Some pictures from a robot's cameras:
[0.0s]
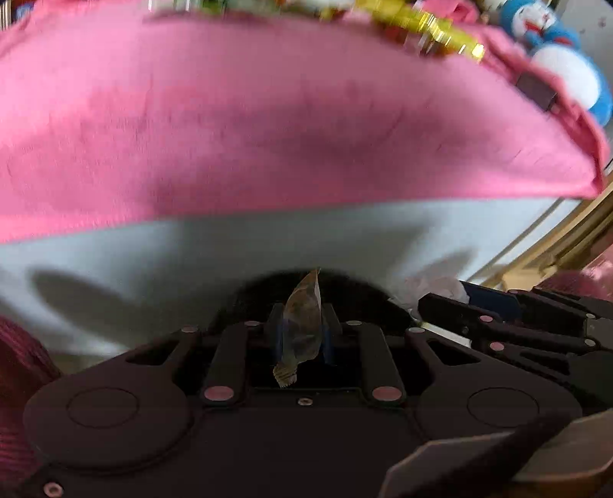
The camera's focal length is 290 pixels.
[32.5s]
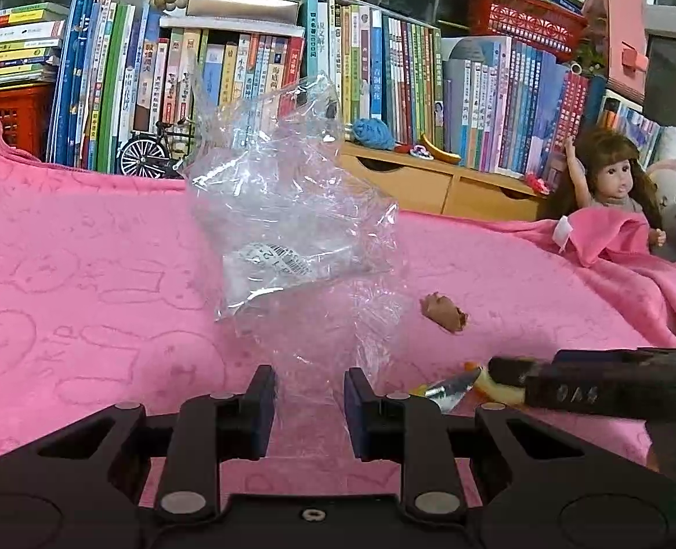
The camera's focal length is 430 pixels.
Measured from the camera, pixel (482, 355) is 33.8 cm away.
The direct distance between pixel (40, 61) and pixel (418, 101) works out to 55.9 cm.
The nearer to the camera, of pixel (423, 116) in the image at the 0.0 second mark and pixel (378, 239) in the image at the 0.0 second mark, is pixel (423, 116) in the image at the 0.0 second mark.
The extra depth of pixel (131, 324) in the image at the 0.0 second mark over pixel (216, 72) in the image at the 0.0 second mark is 27.3 cm.
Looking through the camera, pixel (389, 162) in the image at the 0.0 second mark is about 17.3 cm away.
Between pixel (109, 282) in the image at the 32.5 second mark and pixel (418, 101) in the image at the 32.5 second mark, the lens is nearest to pixel (109, 282) in the image at the 32.5 second mark.
